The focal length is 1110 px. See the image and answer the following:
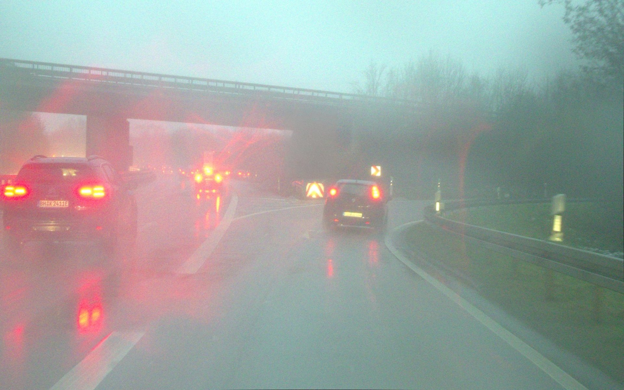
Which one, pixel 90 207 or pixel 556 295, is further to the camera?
pixel 90 207

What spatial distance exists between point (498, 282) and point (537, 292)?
2.07 metres

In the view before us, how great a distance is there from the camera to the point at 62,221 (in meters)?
17.2

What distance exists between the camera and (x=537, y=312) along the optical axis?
1264cm

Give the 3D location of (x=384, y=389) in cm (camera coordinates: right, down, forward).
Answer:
(52, 139, 786)

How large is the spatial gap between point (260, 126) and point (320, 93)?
463 cm

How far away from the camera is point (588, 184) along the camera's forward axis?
41.3ft

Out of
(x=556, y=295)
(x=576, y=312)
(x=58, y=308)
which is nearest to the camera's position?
(x=576, y=312)

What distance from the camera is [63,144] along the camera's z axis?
1730 centimetres

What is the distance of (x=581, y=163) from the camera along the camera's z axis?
12.7 meters

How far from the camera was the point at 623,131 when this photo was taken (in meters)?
12.6

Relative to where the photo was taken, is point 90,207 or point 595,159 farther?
point 90,207

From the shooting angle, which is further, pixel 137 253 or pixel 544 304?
pixel 137 253

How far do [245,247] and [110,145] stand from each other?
3429 cm

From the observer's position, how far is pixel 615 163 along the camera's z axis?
12602 millimetres

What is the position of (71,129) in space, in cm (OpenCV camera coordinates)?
(-372, -95, 1738)

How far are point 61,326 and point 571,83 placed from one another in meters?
8.87

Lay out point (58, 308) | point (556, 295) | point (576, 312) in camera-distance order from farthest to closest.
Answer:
point (58, 308), point (556, 295), point (576, 312)

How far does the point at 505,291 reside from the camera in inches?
511

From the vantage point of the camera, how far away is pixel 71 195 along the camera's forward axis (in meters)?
17.3

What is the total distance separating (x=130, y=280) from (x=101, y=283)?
44 centimetres

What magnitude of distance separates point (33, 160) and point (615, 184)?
8.95m

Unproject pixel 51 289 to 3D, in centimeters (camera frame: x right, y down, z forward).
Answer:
(-400, 151, 1719)
